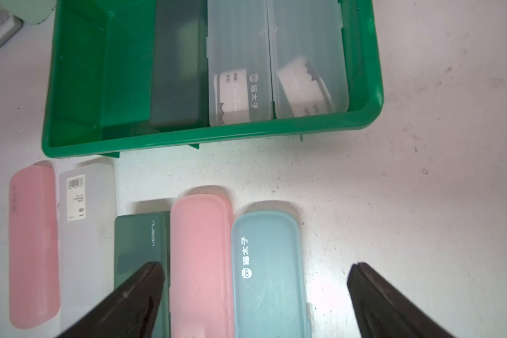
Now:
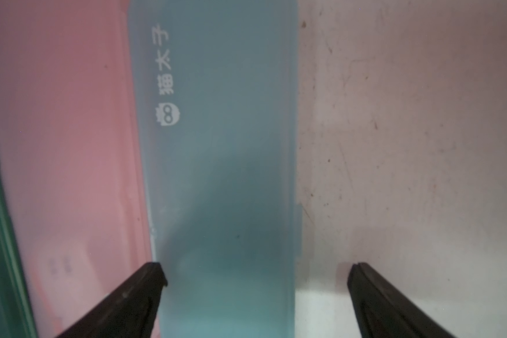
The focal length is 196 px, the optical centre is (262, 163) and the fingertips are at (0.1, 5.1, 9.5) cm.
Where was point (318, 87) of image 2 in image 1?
[312, 251]
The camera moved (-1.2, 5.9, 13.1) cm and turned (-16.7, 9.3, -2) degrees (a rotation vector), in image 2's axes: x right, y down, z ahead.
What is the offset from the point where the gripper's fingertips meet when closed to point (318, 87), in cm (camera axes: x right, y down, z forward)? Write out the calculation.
Match in image 1: (312, 251)
Lens distortion: small, but non-square pixels can throw off triangulation
Estimated depth ≈ 9.8 cm
Right of the camera ≈ 2.8 cm
Down from the camera ≈ -3.5 cm
Offset = (right, down, depth) − fingertips = (2.8, -3.5, 9.8) − (0.1, 5.1, 9.5) = (2.7, -8.6, 0.3) cm
If I closed now, would that point be between the fingertips? no
